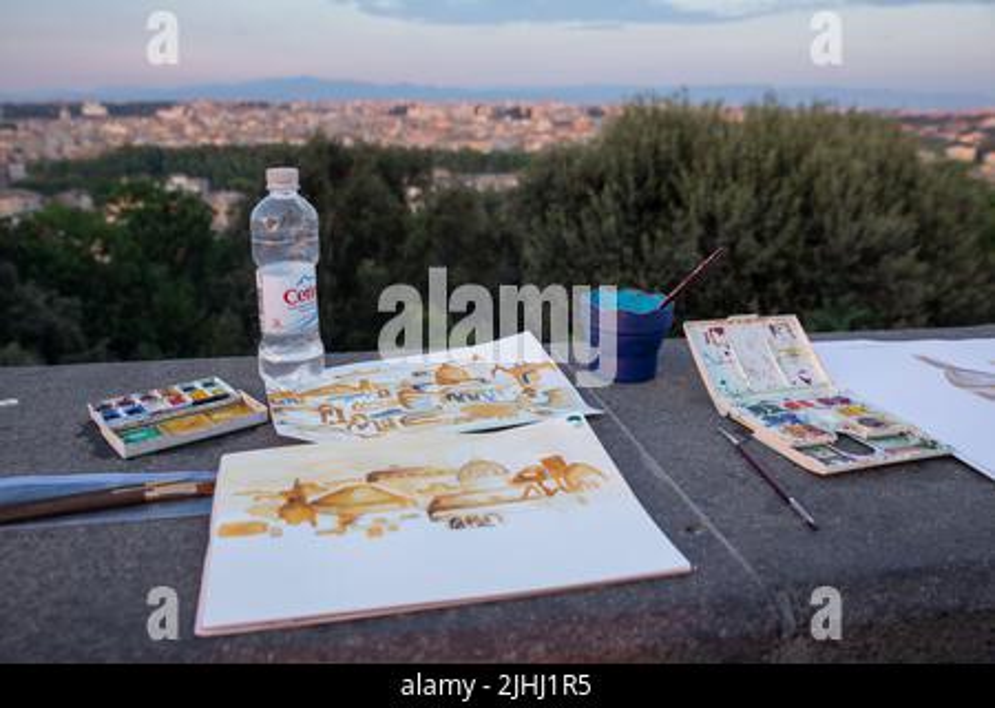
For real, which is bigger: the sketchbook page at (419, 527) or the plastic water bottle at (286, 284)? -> the sketchbook page
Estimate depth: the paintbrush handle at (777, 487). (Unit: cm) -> approximately 98.5 cm
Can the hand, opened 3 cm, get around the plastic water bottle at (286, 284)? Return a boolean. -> false
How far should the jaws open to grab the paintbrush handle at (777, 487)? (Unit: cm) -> approximately 0.6 cm
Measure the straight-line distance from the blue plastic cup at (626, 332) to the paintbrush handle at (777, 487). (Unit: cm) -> approximately 25.1 cm
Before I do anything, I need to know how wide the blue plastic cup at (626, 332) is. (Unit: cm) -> approximately 8.3 cm
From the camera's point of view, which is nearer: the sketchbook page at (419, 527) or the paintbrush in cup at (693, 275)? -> the sketchbook page
